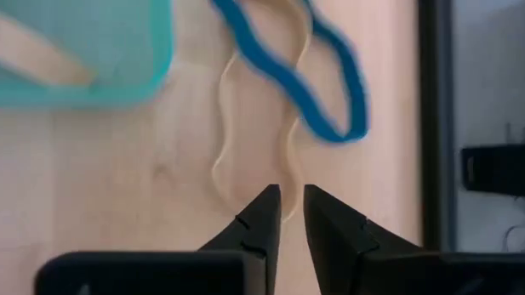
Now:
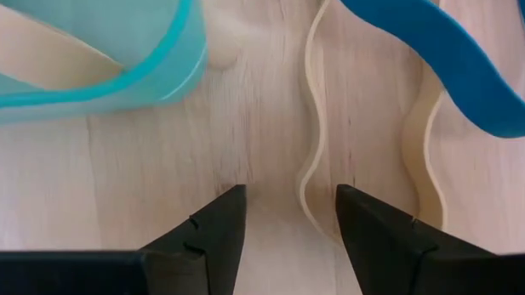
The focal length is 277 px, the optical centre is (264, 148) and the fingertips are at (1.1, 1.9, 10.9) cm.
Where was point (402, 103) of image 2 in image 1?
[279, 123]
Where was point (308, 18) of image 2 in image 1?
[223, 62]
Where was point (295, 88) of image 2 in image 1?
[212, 105]
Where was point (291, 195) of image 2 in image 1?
[205, 173]
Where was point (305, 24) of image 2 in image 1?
[222, 66]
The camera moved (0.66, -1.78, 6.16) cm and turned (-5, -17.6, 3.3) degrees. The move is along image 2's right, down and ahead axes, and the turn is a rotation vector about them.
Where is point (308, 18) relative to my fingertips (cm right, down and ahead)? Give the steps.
In image 1: (223, 62)
Lens distortion: small
Corrected for the turn = (223, 62) rotated by (5, 17.6, -3.3) degrees = (303, 35)
Shift in y = 35 - 18 = 17 px
Pixels from centre = 35 - 148 = -113 px
Depth = (focal length × move down - pixels from centre × move ahead) / shift = (277 × (-1.78) - (-113) × 6.16) / 17 = (-493.06 - (-696.08)) / 17 = 203.02 / 17 = 11.9 cm
Right of the camera = (x - centre x) × depth / focal length = (308 - 264) × 11.9 / 277 = 1.9 cm
Down from the camera = (y - centre y) × depth / focal length = (18 - 148) × 11.9 / 277 = -5.6 cm
From the fingertips = (right, down, depth) - fingertips = (1.9, -5.6, 11.9) - (1.1, 1.9, 10.9) = (0.8, -7.5, 1.0) cm
If I closed now, would that point be between the fingertips? no
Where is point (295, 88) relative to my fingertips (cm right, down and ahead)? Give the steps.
In image 1: (212, 105)
Lens distortion: small
Corrected for the turn = (212, 105) rotated by (5, 17.6, -3.3) degrees = (295, 81)
Shift in y = 81 - 88 = -7 px, too small to triangulate
Estimated depth ≈ 11.4 cm
Right of the camera = (x - centre x) × depth / focal length = (295 - 264) × 11.4 / 277 = 1.3 cm
Down from the camera = (y - centre y) × depth / focal length = (88 - 148) × 11.4 / 277 = -2.5 cm
From the fingertips = (right, down, depth) - fingertips = (1.3, -2.5, 11.4) - (1.1, 1.9, 10.9) = (0.2, -4.4, 0.5) cm
If I closed now, would that point be between the fingertips? no
